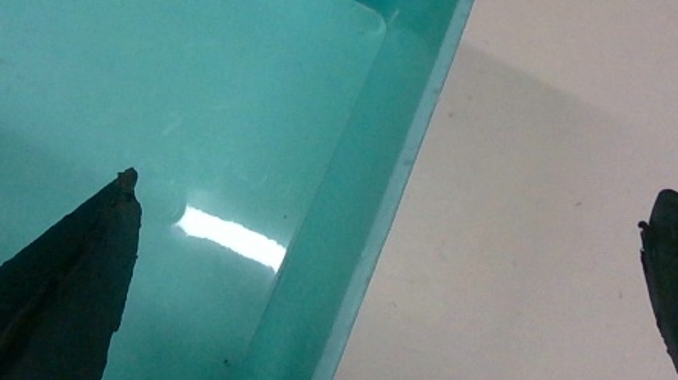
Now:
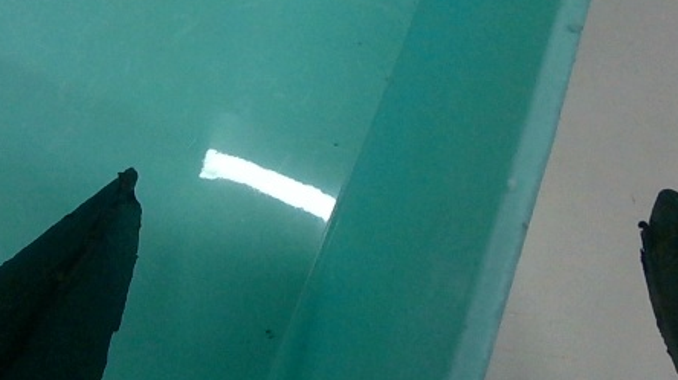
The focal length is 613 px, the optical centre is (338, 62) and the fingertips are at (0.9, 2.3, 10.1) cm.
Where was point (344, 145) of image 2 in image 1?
[291, 217]
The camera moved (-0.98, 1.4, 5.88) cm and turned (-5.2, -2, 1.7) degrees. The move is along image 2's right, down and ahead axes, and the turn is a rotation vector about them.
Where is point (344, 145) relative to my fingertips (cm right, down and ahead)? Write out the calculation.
Same point in image 1: (291, 217)
Lens distortion: small
Without the rotation = (291, 217) rotated by (5.2, 2, -1.7) degrees = (317, 160)
Parallax in x = 317 − 344 = -27 px
Pixels from centre = 317 − 338 = -21 px
Depth = (focal length × move right − pixels from centre × move ahead) ÷ parallax = (613 × (-0.98) − (-21) × 5.88) ÷ (-27) = (-600.74 − (-123.48)) ÷ (-27) = -477.26 ÷ (-27) = 17.7 cm
Right of the camera = (x − centre x) × depth ÷ focal length = (344 − 338) × 17.7 ÷ 613 = 0.2 cm
Down from the camera = (y − centre y) × depth ÷ focal length = (145 − 62) × 17.7 ÷ 613 = 2.4 cm
Offset = (right, down, depth) − fingertips = (0.2, 2.4, 17.7) − (0.9, 2.3, 10.1) = (-0.7, 0.1, 7.6) cm
If I closed now, would that point be between the fingertips? no
